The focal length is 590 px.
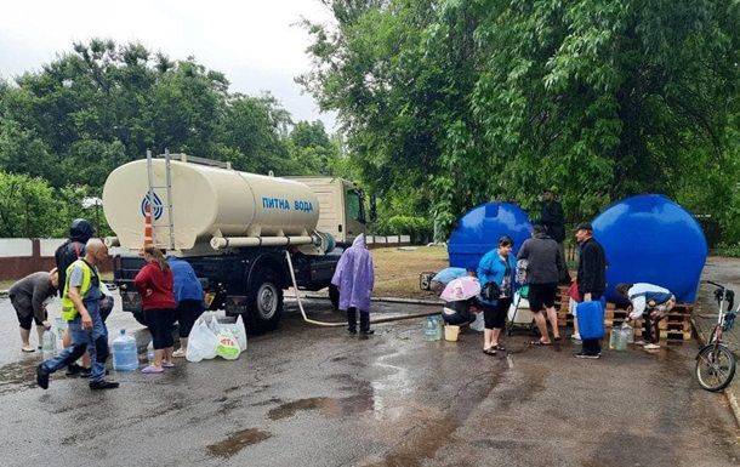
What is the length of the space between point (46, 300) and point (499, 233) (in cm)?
771

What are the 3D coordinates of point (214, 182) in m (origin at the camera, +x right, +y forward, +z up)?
(-2.43, 9.17, 0.79)

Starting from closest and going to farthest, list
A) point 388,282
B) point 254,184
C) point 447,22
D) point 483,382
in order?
1. point 483,382
2. point 254,184
3. point 447,22
4. point 388,282

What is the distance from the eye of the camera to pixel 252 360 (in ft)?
26.2

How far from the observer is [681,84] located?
1129 centimetres

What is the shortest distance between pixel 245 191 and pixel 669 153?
945 centimetres

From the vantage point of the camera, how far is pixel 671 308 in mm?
8844

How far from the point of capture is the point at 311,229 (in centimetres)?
1199

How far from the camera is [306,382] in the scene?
6.82 meters

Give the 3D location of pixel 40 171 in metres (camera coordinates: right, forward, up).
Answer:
(-17.38, 31.09, 3.27)

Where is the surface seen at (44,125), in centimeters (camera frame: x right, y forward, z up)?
(-1871, 3384, 620)

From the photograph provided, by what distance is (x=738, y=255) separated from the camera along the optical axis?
34000 mm

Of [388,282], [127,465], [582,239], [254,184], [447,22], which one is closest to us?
[127,465]

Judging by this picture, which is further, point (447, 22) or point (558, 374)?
point (447, 22)

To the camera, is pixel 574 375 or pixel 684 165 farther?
pixel 684 165

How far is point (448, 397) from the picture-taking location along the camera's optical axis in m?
6.19

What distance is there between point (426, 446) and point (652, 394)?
9.84 feet

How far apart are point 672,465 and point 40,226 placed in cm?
2312

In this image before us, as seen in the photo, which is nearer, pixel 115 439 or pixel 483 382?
pixel 115 439

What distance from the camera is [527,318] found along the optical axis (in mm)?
9742

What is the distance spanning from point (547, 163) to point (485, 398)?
6.50 m

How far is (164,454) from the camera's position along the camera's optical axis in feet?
15.2

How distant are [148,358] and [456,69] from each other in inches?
378
